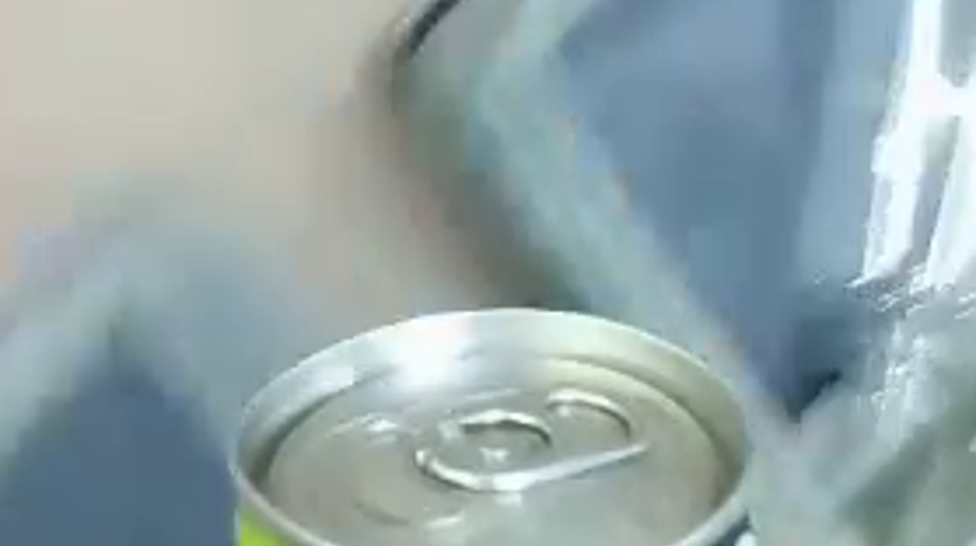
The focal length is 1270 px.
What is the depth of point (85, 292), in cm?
37.8
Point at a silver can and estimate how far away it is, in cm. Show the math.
Location: (491, 456)
Endpoints: (236, 460), (746, 460)
Size in the image = 746 - 236 = 510 px
Physical size ≈ 5.0 cm
Distance from the camera = focal length · physical size / size in the image = 1270 · 5.0 / 510 = 12.5 cm
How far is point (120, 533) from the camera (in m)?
0.380
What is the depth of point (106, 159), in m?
0.379
